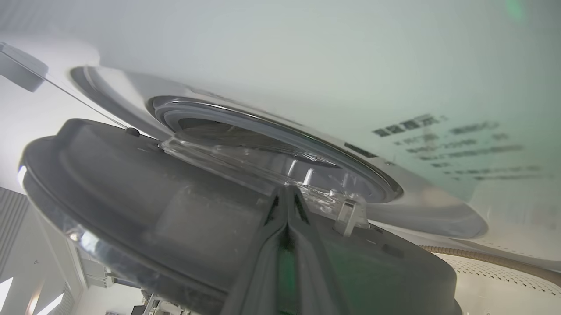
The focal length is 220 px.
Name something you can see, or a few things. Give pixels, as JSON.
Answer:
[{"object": "door", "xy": [132, 197]}, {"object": "grey rubber ring", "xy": [262, 127]}]

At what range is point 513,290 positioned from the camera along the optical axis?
14.10 inches
